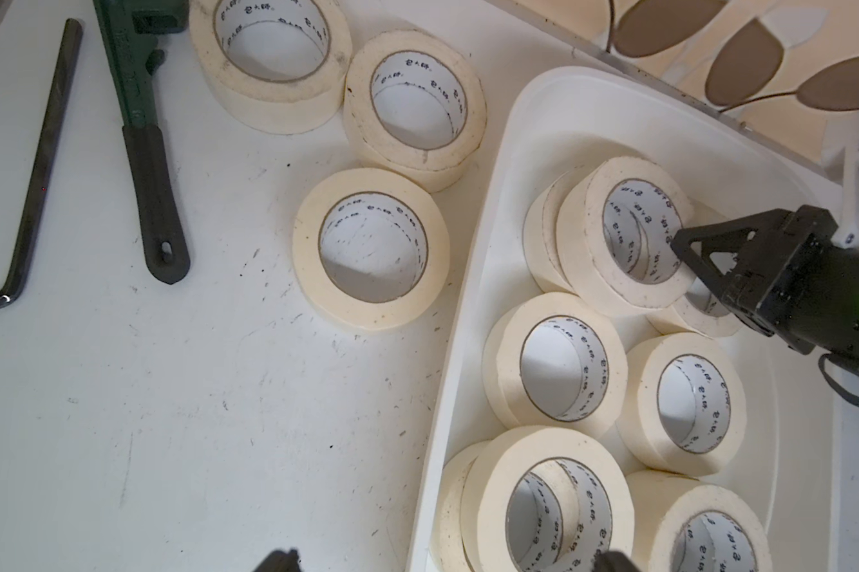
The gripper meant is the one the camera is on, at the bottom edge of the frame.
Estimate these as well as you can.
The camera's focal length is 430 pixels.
How distant is the black handle @ 169,262 from the gripper fingertips? -> It measures 11.8 inches.
How distant is the cream masking-tape roll @ 259,91 from the gripper fingertips? -> It measures 12.9 inches.
